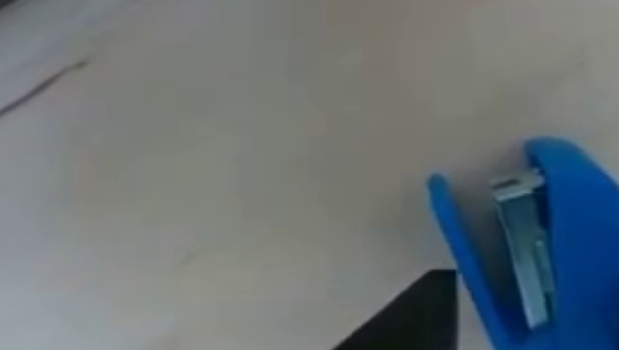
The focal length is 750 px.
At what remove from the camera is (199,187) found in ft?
0.38

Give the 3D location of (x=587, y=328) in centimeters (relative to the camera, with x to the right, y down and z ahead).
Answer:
(3.9, 2.2, 10.0)

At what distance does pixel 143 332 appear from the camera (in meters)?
0.12

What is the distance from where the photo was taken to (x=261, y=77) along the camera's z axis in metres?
0.11

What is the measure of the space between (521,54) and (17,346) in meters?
0.09

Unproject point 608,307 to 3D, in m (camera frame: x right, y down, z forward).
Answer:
(0.042, 0.019, 0.100)

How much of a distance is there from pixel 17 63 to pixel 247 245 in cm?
3.9

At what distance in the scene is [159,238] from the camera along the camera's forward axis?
0.384ft

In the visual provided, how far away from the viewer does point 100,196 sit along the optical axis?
116 mm

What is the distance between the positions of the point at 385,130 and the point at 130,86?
0.117ft

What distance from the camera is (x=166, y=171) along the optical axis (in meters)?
0.11

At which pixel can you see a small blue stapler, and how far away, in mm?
[544,277], 101 mm

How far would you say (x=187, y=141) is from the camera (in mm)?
112

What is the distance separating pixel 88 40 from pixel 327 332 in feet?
0.18

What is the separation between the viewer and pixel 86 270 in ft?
0.39
